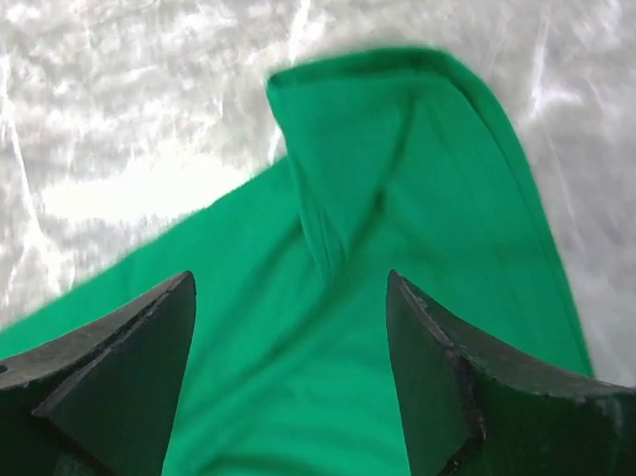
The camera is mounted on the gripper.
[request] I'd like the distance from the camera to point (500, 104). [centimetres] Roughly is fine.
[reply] Approximately 23 cm.
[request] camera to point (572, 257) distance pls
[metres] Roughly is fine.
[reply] It's 0.23 m away.
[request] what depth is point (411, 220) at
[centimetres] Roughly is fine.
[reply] Close to 24 cm.
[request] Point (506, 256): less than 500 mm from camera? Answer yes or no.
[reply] yes
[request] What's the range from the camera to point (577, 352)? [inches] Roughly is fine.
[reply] The depth is 9 in.
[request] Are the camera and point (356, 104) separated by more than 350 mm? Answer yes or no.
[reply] no
